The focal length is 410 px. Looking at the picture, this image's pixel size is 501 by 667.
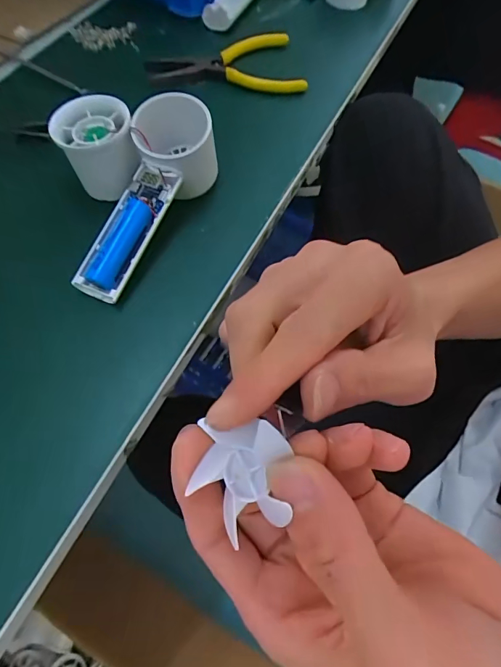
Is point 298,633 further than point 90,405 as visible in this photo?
No

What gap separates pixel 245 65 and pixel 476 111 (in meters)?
0.680

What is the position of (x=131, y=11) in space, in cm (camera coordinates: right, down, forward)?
(-11.9, -32.3, 40.9)

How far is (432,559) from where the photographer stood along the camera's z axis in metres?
0.152

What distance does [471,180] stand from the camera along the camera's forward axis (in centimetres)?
41.8

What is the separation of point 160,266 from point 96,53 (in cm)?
27.5

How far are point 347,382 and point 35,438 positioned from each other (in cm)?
48.6

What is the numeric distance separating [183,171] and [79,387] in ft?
1.110

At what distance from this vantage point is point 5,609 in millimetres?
460

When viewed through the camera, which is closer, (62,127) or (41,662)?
(62,127)

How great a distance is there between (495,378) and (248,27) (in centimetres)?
45.5

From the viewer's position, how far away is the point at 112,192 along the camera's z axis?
1.023 ft

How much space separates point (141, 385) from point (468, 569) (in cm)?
46.2

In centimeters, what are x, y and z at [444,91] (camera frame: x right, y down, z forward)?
(61.3, -76.4, 128.8)

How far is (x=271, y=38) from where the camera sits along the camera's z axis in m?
0.426

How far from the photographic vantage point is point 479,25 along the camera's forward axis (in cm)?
101.3

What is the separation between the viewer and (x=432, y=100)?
1.314 metres

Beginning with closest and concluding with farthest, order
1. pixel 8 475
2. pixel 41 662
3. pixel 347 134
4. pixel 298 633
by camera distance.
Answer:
pixel 298 633 → pixel 347 134 → pixel 8 475 → pixel 41 662

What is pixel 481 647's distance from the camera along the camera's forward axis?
0.403 feet

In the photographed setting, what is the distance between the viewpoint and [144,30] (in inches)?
16.36

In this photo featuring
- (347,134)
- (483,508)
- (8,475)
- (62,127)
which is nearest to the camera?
(62,127)

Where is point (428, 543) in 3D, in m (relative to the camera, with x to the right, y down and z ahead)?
(0.068, 0.080, 0.156)

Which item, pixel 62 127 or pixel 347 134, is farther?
pixel 347 134
